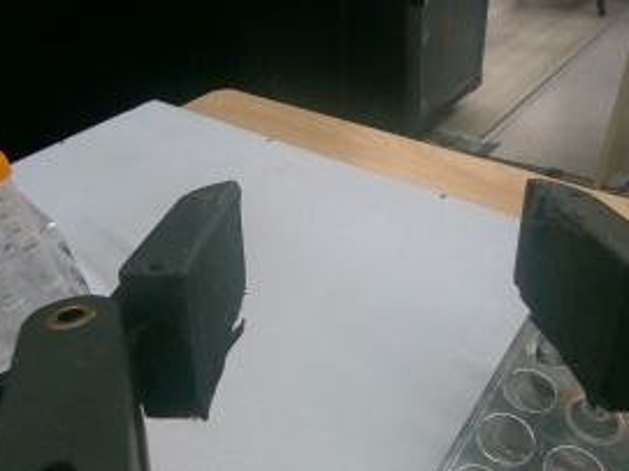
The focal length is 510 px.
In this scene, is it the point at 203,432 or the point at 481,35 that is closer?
the point at 203,432

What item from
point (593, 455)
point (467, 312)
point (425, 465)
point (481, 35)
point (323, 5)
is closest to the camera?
point (593, 455)

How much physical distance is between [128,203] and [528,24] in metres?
3.056

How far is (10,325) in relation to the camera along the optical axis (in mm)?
320

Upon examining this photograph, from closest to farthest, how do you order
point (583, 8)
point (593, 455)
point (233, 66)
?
point (593, 455)
point (233, 66)
point (583, 8)

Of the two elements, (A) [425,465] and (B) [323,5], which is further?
(B) [323,5]

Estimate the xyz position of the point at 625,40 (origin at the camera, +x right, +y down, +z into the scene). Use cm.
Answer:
(164.9, -103.3, 253.5)

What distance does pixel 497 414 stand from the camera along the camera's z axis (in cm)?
18.2

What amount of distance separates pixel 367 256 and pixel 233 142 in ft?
0.757

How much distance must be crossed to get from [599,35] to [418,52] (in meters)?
1.726

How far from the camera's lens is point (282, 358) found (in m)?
0.303

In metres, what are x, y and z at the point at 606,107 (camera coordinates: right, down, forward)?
(1.196, -0.522, 1.972)

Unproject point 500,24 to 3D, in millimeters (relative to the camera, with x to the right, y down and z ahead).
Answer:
(1108, -1259, 2904)

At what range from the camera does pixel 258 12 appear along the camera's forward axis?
58.42 inches

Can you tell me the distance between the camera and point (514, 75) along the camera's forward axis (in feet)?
7.554

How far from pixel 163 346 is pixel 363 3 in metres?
1.463

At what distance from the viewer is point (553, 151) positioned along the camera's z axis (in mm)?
1744

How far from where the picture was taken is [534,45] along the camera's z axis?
2589 millimetres

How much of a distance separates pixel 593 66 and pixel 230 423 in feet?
8.658

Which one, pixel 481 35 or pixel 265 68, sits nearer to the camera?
pixel 265 68

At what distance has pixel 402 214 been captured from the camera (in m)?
0.401

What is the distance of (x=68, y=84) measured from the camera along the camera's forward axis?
110.7cm

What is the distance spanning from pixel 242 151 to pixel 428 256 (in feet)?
0.770
